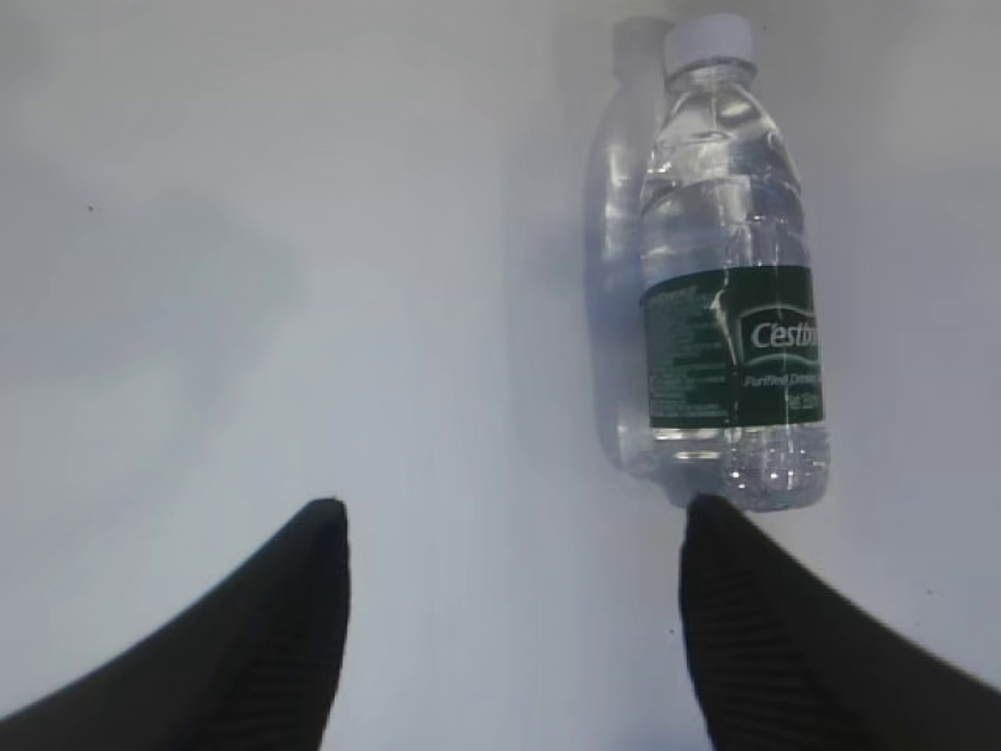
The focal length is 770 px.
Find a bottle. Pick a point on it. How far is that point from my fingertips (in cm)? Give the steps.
Where the fingertips would meet: at (515, 552), depth ≈ 12.0 cm
Bottle: at (739, 431), depth ≈ 25.8 cm
Ahead = object depth − fingertip depth = 25.8 − 12.0 = 13.8 cm
Right of the fingertips ≈ 7.8 cm
Down from the fingertips ≈ -0.5 cm
Total distance = √(ahead² + right² + down²) = √(13.8² + 7.8² + (-0.5)²) = 15.9 cm
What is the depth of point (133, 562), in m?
0.297
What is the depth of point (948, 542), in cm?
31.8
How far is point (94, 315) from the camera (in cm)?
30.0
